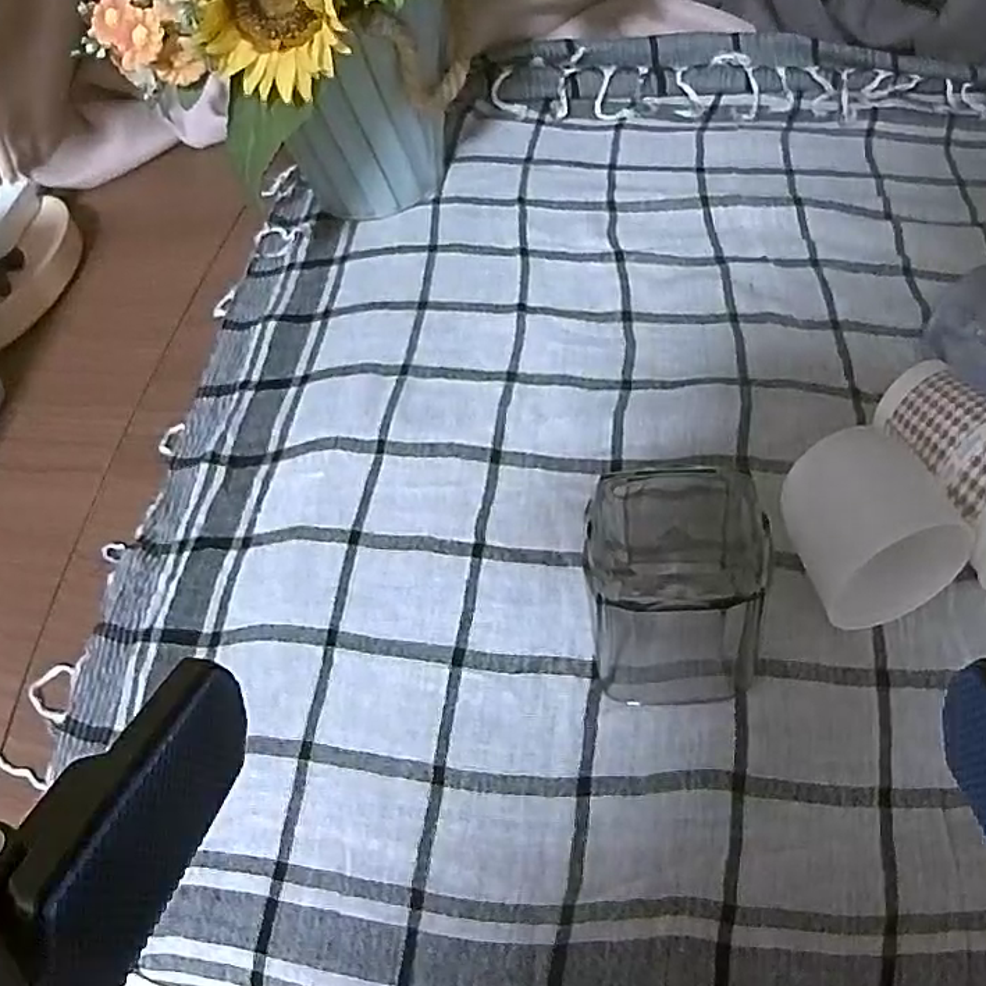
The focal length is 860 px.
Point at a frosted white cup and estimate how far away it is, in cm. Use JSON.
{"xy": [878, 536], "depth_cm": 30.2}
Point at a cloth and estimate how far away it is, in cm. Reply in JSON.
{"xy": [461, 843], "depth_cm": 29.6}
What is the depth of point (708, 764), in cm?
31.2
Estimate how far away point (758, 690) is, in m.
0.330
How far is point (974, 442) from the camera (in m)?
0.330
